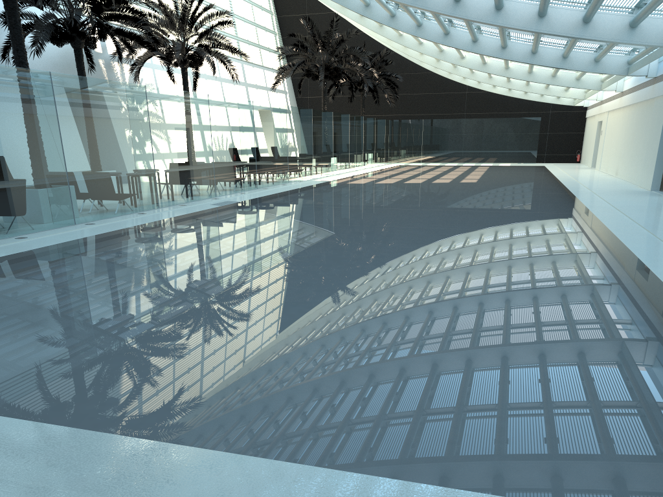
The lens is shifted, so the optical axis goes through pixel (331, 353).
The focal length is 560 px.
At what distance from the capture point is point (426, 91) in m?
36.3

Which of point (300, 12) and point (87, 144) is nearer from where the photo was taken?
point (87, 144)

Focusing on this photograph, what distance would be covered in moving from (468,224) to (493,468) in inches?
342

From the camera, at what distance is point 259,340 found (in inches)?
182

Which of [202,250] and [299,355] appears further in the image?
[202,250]

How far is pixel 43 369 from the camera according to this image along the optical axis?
4072mm

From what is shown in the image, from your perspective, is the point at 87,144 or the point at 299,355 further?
the point at 87,144

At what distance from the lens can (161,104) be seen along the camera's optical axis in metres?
13.1

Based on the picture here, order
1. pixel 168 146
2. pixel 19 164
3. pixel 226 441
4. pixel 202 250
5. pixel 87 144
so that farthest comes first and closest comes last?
pixel 168 146, pixel 87 144, pixel 19 164, pixel 202 250, pixel 226 441

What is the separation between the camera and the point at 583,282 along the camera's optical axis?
21.0 feet

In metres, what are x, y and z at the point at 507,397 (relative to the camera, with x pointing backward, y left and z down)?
(-3.58, -1.12, 0.28)

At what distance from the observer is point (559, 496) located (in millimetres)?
2583

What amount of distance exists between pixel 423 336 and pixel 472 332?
1.48 ft

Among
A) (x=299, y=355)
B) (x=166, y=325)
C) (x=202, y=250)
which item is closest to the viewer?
(x=299, y=355)

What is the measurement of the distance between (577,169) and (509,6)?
17336mm

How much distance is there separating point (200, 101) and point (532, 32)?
8201mm

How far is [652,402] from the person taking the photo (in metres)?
3.49

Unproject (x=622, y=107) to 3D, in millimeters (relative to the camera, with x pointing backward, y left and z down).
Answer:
(-22644, -11675, -9889)

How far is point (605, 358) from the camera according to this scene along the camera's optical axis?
419 cm

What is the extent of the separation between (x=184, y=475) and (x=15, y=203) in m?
8.70

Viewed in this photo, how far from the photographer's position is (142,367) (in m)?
4.09

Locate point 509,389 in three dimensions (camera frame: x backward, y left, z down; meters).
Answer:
(-3.68, -1.16, 0.24)

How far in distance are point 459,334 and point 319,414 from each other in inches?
72.6
